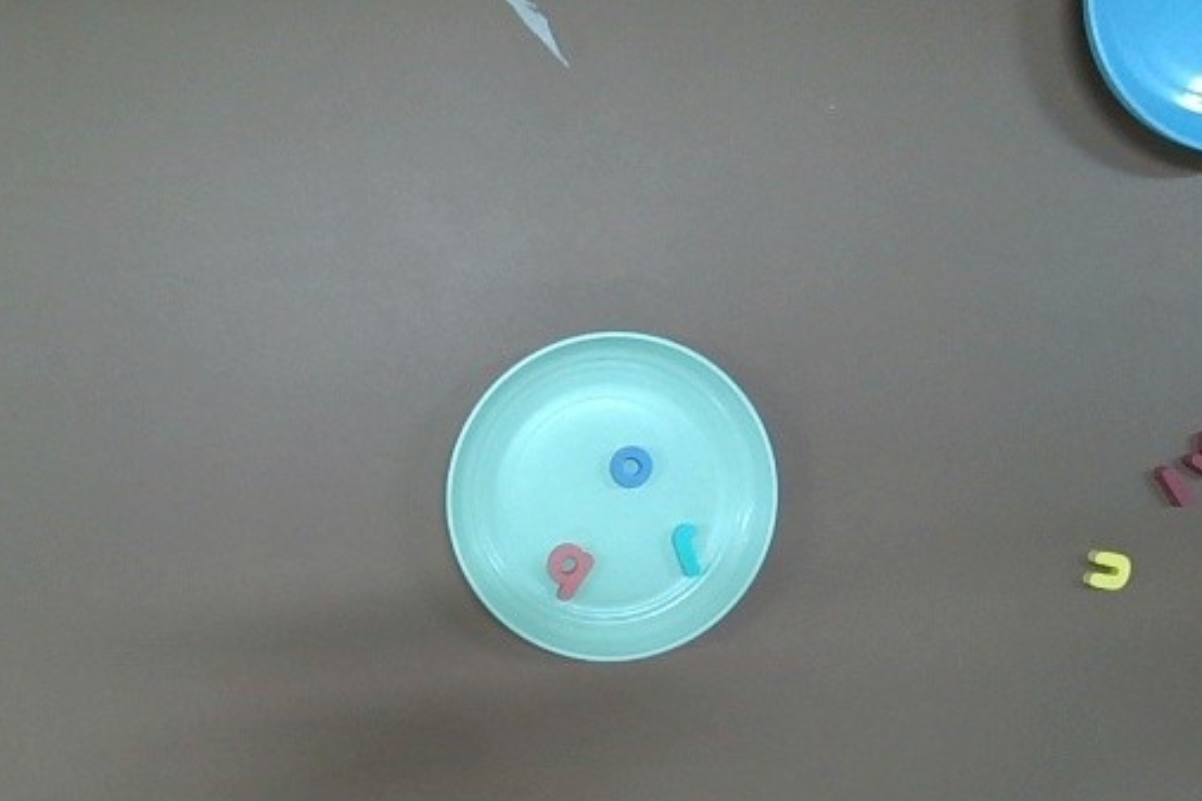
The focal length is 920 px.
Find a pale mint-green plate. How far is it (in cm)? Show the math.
Pixel: (534, 486)
Edge pixels: (446, 496), (776, 496)
Size in pixels = 776 − 446 = 330 px
Actual size ≈ 19.6 cm
Distance from the camera = focal length × actual size ÷ size in pixels = 920 × 19.6 ÷ 330 = 54.6 cm
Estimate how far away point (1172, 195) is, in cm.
55.1
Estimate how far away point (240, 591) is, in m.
0.575
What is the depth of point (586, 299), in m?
0.556
